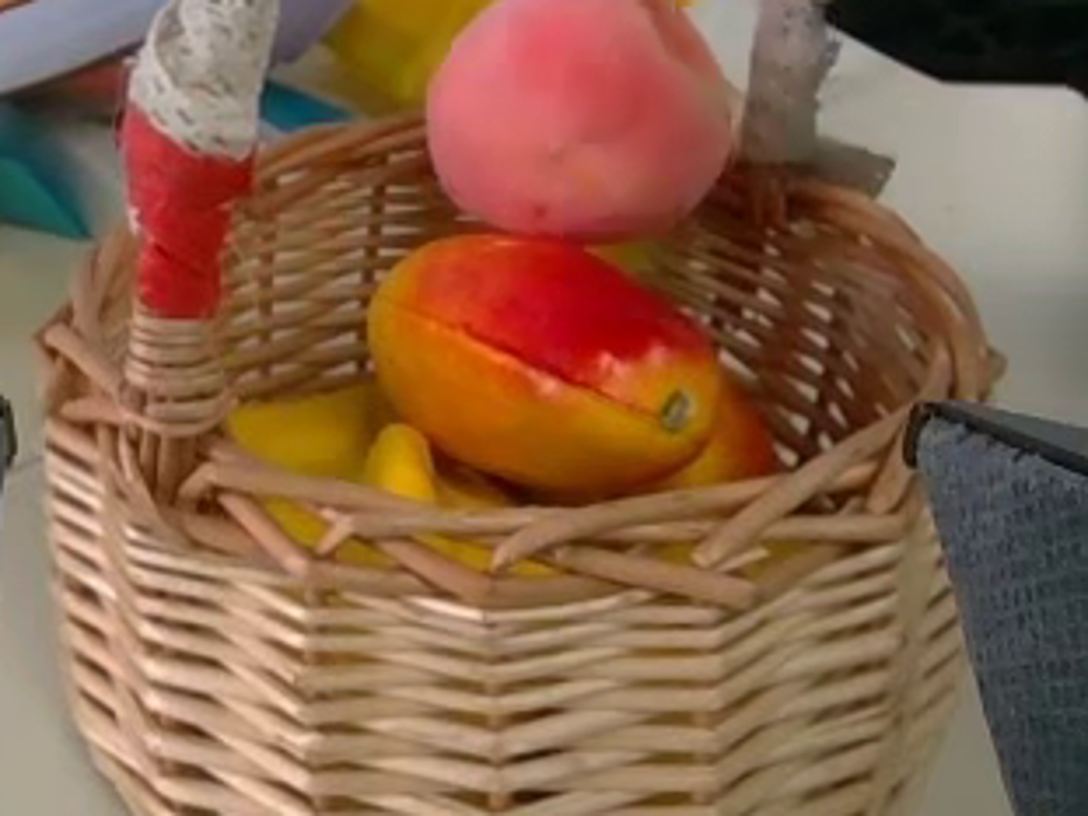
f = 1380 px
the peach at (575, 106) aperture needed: 64mm.
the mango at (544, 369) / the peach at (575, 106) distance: 61mm.
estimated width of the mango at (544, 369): 51mm.
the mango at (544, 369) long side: 75mm.
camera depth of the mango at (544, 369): 272mm.
